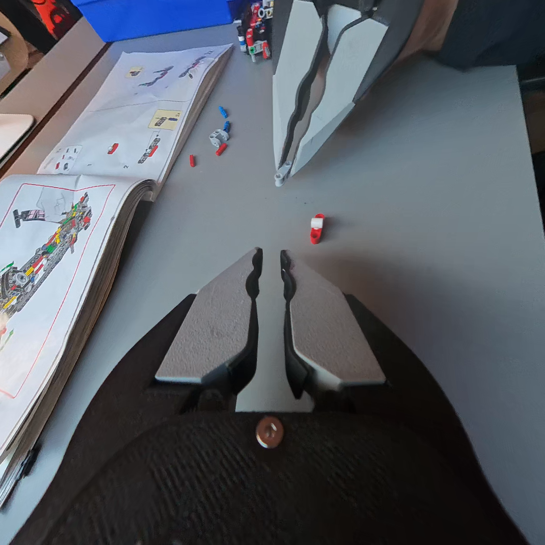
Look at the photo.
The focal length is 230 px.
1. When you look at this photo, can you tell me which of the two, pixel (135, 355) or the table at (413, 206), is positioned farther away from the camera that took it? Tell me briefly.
The table at (413, 206) is the more distant one.
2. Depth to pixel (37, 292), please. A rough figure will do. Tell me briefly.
Depth: 0.20 m.
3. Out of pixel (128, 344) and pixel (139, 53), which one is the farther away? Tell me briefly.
Pixel (139, 53) is further.
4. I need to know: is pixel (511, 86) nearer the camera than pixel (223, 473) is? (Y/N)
N.
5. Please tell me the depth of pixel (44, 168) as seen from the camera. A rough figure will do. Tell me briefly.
That's 0.29 m.
